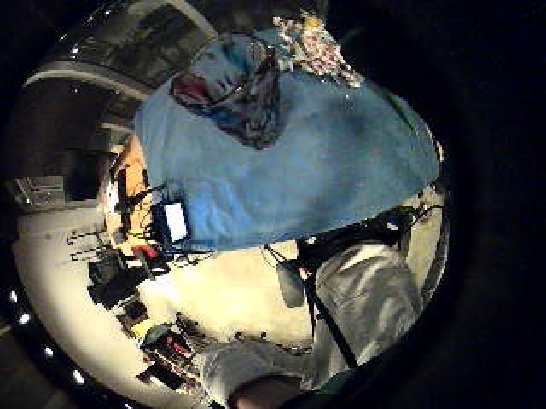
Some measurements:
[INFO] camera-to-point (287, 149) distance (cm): 27.5
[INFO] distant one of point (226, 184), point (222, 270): point (222, 270)
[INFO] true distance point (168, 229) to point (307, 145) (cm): 41.4
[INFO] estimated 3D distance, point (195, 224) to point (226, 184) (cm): 16.4
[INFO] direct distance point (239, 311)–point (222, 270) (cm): 61.3
